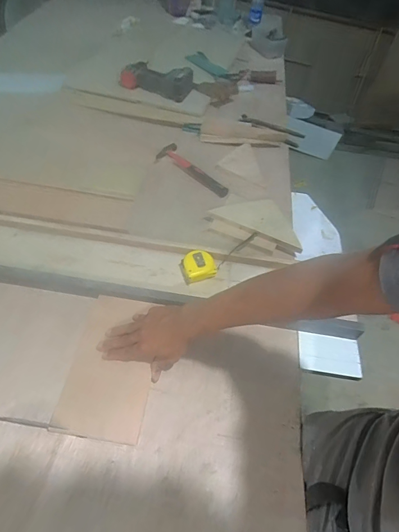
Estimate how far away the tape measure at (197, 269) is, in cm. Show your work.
Opposite edges: (181, 270), (214, 261)
Physical size ≈ 7.4 cm
Size in the image = sqrt((214 - 181)^2 + (270 - 261)^2) = 34 px
Focal length ≈ 330 px
Depth = focal length * physical size / size in the image = 330 * 7.4 / 34 = 71.8 cm
